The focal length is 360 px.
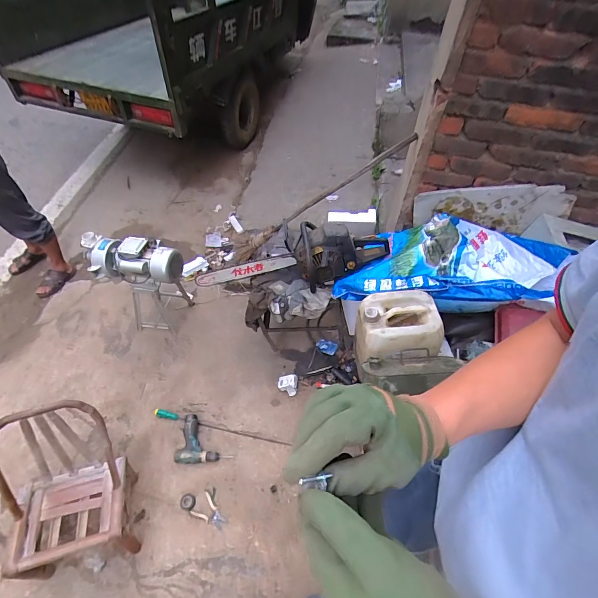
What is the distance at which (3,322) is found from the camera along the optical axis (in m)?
2.063

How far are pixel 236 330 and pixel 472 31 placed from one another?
150.8cm

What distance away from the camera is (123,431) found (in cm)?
157.3

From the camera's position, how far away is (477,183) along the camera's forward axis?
1398 mm

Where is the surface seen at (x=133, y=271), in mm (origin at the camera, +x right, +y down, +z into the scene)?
(-757, -127, 1627)

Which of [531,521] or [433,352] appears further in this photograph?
[433,352]

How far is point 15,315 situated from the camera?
2083mm

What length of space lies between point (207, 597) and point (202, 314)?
1222 millimetres

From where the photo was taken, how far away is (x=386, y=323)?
1.231 meters

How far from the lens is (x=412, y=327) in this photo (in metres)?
1.197

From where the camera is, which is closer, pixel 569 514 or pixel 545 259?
pixel 569 514

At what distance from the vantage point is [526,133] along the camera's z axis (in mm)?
1223

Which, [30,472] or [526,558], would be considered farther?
[30,472]

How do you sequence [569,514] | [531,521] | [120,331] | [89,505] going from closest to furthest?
[569,514]
[531,521]
[89,505]
[120,331]

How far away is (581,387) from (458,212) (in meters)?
1.355

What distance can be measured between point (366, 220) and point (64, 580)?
2.052 m

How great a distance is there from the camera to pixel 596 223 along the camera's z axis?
1.391 meters

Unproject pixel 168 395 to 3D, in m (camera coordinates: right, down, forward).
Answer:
(-0.622, 0.458, 1.697)

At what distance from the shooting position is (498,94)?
1.147 meters

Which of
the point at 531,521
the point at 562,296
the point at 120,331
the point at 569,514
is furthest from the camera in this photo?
the point at 120,331

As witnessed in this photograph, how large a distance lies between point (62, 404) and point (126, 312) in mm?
934

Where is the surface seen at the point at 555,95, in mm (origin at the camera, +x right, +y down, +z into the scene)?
(810, -642, 1124)

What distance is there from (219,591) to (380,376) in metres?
0.904
